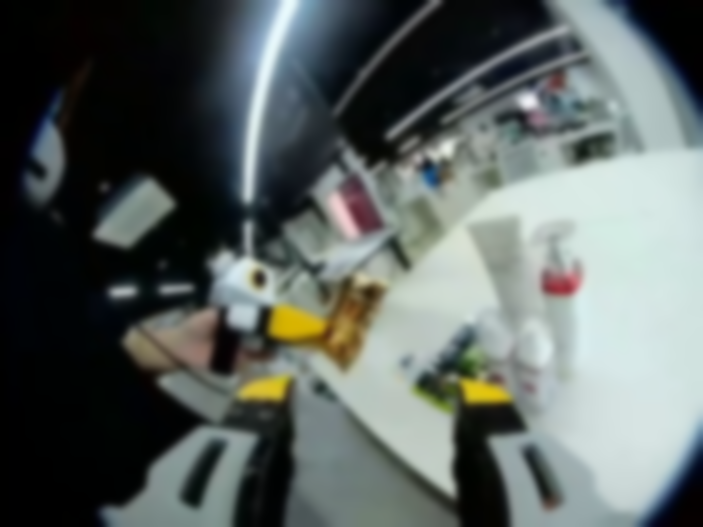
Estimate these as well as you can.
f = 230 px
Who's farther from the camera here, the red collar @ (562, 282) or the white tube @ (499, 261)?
the white tube

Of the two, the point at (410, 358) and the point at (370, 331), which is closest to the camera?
the point at (410, 358)

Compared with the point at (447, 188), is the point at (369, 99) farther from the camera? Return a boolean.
true

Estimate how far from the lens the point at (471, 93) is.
around 349.1 centimeters

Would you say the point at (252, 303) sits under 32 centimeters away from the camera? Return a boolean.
true

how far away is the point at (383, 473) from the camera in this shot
around 20.7 centimeters

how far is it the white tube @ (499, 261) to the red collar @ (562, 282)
around 6.4 centimeters

